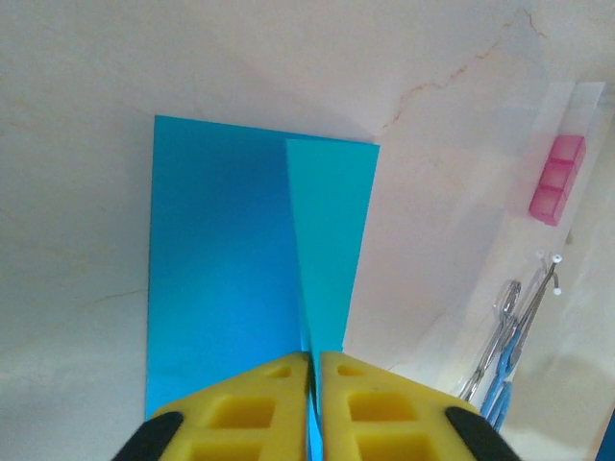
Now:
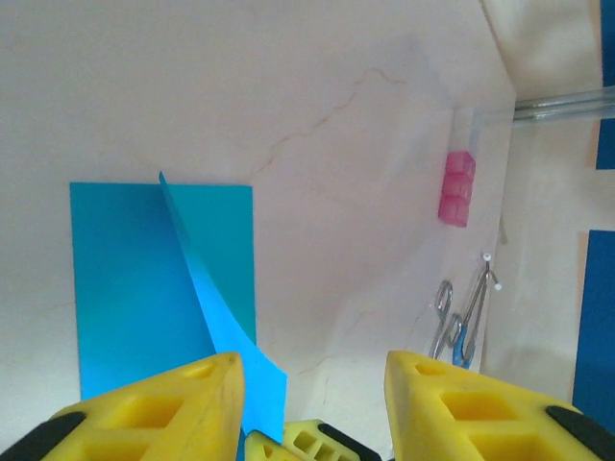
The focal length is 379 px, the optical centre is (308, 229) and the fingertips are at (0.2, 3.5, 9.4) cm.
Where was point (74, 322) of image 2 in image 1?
[145, 310]
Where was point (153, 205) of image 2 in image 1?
[257, 160]
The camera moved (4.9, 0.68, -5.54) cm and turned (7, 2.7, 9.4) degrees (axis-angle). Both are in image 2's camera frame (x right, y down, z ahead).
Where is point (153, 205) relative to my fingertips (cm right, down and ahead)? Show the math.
Match in image 1: (257, 160)
Lens distortion: small
Without the rotation = (257, 160) rotated by (-7, -2.7, -9.4) degrees = (233, 217)
Disparity in x = 233 - 153 = 80 px
Pixels from centre = 233 - 308 = -75 px
Depth = (focal length * move right - pixels from centre * move ahead) / disparity = (379 * 4.9 - (-75) * (-5.54)) / 80 = (1857.1 - 415.5) / 80 = 1441.6 / 80 = 18.0 cm
Right of the camera = (x - centre x) * depth / focal length = (153 - 308) * 18.0 / 379 = -7.4 cm
Down from the camera = (y - centre y) * depth / focal length = (205 - 229) * 18.0 / 379 = -1.1 cm
Offset = (right, down, depth) - fingertips = (-7.4, -1.1, 18.0) - (0.2, 3.5, 9.4) = (-7.6, -4.6, 8.6) cm
Would the fingertips close on that exact spot? no
